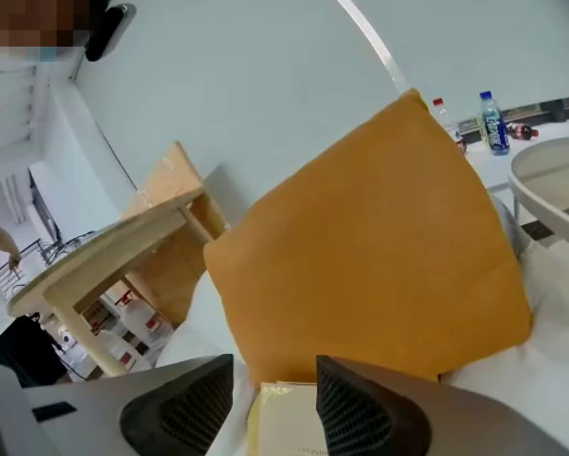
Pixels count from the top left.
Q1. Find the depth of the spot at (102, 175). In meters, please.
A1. About 1.125 meters

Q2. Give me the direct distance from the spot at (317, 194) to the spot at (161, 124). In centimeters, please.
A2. About 125.1 centimeters

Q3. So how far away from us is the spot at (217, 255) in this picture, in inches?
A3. About 13.4 inches

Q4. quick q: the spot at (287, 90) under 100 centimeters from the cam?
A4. Yes

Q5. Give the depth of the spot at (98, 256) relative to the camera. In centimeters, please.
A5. About 39.5 centimeters

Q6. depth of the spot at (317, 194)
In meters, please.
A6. About 0.253 meters

